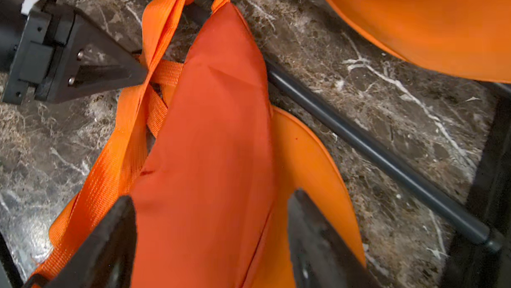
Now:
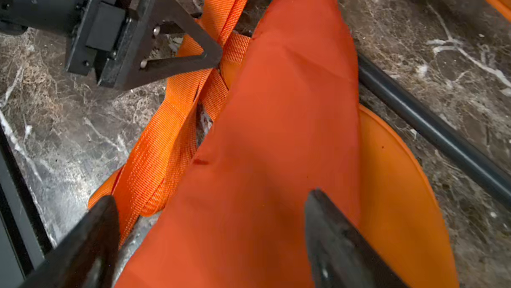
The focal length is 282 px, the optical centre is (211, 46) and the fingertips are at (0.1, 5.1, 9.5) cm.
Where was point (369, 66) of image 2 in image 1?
[294, 83]
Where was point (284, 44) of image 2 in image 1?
[208, 64]
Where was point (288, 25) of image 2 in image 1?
[210, 49]
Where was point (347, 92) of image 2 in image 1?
[259, 98]
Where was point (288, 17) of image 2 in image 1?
[210, 42]
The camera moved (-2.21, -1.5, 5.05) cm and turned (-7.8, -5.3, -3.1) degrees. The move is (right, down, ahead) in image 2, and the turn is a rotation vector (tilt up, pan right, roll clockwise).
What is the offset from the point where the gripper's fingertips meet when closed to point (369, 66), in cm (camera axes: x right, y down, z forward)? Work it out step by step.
In image 1: (294, 83)
Lens distortion: small
With the camera's turn undone = (294, 83) rotated by (7.8, 5.3, 3.1) degrees = (321, 50)
Disparity in x = 321 - 369 = -48 px
Pixels from centre = 321 - 211 = 110 px
Depth = (focal length * move right - pixels from centre * move ahead) / disparity = (282 * (-2.21) - 110 * 5.05) / (-48) = (-623.22 - 555.5) / (-48) = -1178.72 / (-48) = 24.6 cm
Right of the camera = (x - centre x) * depth / focal length = (369 - 211) * 24.6 / 282 = 13.8 cm
Down from the camera = (y - centre y) * depth / focal length = (66 - 46) * 24.6 / 282 = 1.7 cm
Offset = (right, down, depth) - fingertips = (13.8, 1.7, 24.6) - (0.1, 5.1, 9.5) = (13.7, -3.4, 15.1) cm
Between the fingers? no
